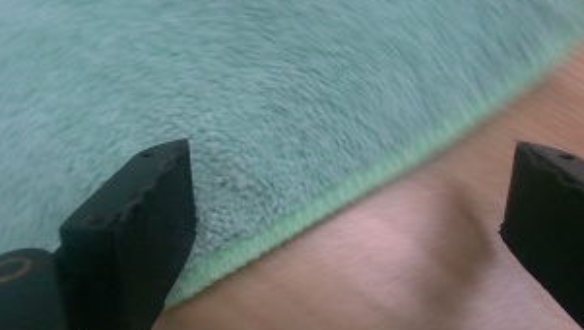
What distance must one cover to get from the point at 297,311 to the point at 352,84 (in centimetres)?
6.3

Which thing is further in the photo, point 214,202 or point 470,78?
point 470,78

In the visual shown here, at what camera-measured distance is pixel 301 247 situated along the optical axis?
0.348ft

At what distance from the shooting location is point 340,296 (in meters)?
0.103

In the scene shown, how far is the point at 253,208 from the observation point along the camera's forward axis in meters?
0.110

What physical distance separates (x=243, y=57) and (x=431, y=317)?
0.080 meters

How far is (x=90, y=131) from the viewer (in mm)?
101

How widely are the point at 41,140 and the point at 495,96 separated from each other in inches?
4.77

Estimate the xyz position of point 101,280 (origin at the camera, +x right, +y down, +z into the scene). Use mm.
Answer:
(-28, 17, 66)

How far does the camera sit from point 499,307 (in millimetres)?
104

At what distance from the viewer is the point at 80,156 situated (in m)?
0.100

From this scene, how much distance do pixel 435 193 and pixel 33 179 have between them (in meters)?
0.098

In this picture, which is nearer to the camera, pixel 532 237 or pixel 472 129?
pixel 532 237

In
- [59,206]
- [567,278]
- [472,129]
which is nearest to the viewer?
[567,278]

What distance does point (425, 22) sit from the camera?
0.418ft

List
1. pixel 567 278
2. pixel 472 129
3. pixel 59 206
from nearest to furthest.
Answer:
pixel 567 278 < pixel 59 206 < pixel 472 129

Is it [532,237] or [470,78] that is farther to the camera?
[470,78]

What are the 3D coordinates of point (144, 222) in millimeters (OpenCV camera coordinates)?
(-24, 9, 72)

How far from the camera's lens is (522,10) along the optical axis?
0.130 m

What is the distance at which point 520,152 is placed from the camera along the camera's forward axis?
84mm

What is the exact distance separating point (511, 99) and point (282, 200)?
7.4 cm

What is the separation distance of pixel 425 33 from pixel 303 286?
0.271 feet

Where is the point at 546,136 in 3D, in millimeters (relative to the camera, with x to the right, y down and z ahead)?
(74, -8, 118)
